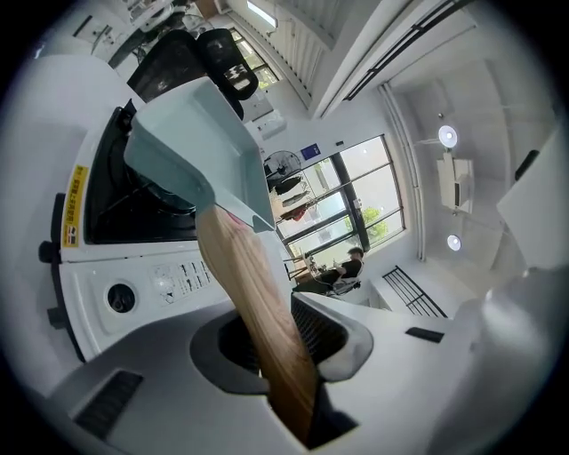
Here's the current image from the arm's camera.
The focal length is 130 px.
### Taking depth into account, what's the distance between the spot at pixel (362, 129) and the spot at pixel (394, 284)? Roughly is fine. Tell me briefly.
They're about 16 ft apart.

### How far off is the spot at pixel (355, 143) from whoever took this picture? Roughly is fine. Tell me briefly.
9 ft, roughly.

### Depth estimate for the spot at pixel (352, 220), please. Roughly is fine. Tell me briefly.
Estimated at 13 ft.

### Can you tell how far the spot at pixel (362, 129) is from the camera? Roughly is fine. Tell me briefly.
About 9 ft.

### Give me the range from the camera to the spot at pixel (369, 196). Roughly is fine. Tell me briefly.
Roughly 12 ft.

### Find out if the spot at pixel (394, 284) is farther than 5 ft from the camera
Yes.

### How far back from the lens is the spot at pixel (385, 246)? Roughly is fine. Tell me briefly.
Close to 13 ft.

